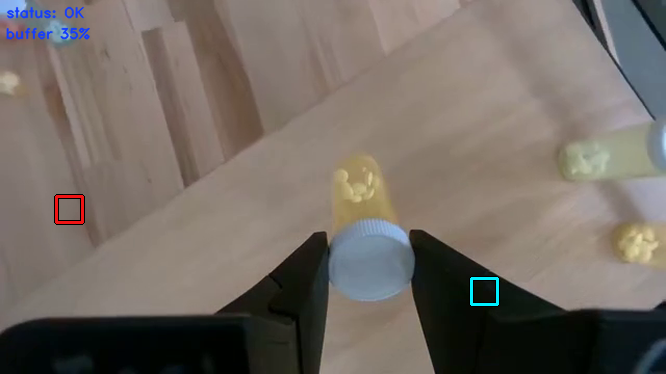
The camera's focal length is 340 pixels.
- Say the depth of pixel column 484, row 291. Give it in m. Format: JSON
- {"estimate_m": 0.066}
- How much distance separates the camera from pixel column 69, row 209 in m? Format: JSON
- {"estimate_m": 0.316}
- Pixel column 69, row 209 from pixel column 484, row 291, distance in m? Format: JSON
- {"estimate_m": 0.380}
